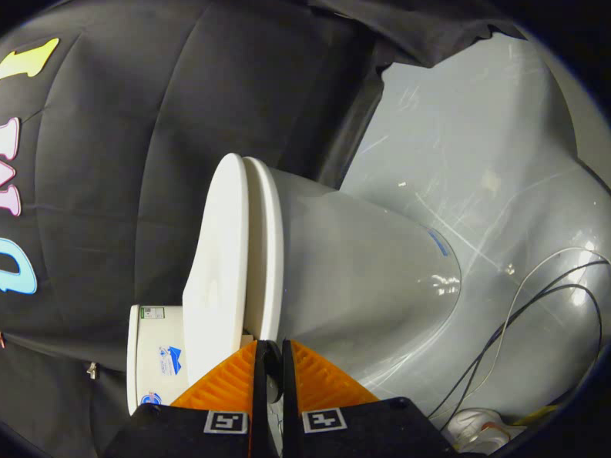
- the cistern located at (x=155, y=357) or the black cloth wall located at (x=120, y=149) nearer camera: The cistern
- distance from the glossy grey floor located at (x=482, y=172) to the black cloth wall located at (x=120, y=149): 83.7 cm
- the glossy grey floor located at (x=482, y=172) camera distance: 38.0 cm
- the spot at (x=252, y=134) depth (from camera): 64.8 cm
